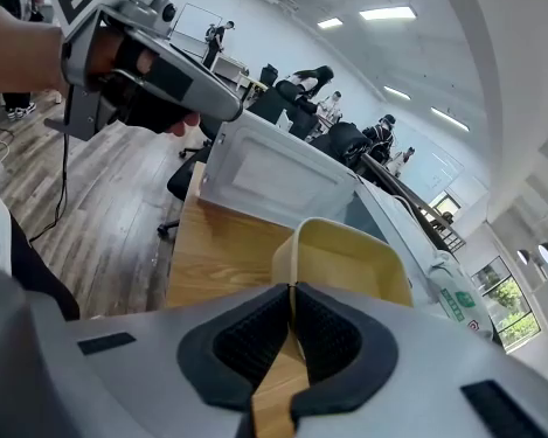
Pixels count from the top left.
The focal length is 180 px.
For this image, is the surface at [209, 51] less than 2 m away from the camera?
no

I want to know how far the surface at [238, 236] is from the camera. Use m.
approximately 0.448 m

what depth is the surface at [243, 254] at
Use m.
approximately 0.424 m

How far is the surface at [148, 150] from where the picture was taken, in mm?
approximately 1513 mm

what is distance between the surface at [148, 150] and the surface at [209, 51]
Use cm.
approximately 435.3 cm

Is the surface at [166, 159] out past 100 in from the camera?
no

